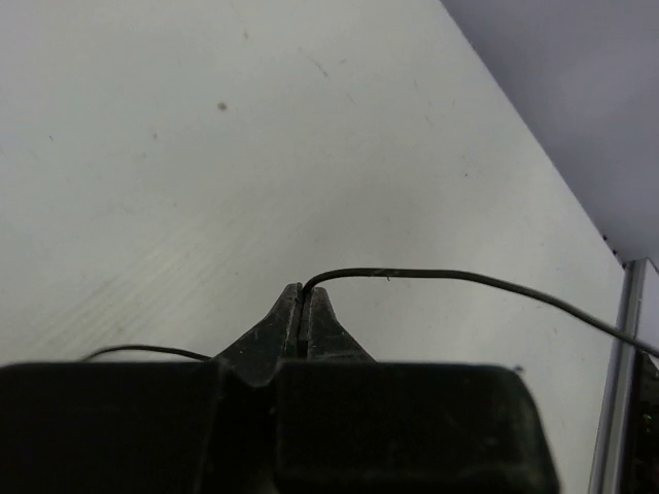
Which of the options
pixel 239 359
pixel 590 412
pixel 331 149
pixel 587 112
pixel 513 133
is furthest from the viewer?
pixel 587 112

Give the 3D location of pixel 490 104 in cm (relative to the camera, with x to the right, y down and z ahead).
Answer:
(21.3, -18.5, 50.7)

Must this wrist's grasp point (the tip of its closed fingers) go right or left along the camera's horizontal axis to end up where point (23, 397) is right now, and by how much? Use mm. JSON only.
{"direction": "left", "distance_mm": 19}

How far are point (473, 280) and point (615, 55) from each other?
38.1cm

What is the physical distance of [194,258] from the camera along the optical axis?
0.787 feet

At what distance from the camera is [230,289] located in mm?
247

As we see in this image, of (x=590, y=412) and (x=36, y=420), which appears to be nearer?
(x=36, y=420)

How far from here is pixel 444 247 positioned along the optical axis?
1.225 ft

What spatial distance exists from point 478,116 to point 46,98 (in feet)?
1.423

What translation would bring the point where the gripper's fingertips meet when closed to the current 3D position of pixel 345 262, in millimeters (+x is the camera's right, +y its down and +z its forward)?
(23, -8, 154)

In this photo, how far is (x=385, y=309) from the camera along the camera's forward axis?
31.3 centimetres

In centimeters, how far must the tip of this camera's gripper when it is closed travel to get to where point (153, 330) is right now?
11.1

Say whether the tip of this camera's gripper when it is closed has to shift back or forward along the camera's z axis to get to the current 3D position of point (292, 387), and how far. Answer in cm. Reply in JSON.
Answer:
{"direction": "back", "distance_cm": 11.3}

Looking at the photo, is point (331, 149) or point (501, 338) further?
point (501, 338)

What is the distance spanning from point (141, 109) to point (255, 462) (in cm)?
24.4

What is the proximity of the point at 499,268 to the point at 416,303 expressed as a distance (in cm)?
13.5

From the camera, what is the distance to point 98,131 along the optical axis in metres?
0.229

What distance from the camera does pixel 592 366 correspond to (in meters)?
0.465

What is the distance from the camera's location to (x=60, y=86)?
0.735ft

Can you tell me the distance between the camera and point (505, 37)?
1.826 ft

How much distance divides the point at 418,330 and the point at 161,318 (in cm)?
19.8

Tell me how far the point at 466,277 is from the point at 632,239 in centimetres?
44.3

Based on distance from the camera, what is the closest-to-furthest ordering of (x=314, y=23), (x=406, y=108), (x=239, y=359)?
(x=239, y=359)
(x=314, y=23)
(x=406, y=108)

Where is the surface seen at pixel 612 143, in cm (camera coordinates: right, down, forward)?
(41.0, -15.2, 56.5)

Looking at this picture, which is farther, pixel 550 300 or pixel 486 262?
pixel 550 300

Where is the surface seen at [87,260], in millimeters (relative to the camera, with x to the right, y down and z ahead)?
(-121, 5, 208)

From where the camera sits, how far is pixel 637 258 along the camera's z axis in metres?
0.654
